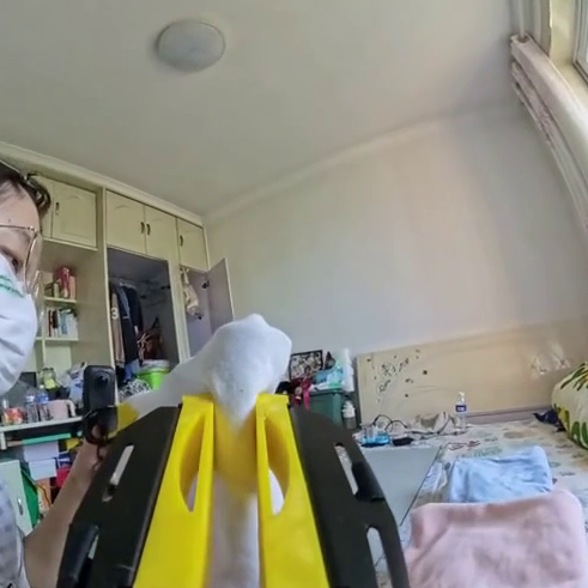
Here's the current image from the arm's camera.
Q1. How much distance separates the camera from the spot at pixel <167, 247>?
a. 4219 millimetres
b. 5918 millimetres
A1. a

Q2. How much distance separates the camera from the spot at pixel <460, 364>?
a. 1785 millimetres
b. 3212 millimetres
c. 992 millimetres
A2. b

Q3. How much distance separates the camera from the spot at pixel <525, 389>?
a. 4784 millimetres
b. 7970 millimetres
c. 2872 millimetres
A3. c

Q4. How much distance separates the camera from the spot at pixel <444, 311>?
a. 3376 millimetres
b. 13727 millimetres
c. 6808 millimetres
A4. a

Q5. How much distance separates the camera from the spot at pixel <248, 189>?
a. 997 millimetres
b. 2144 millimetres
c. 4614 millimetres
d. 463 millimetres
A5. c

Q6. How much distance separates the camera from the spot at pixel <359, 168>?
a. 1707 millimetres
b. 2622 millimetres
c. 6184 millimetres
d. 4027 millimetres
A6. d

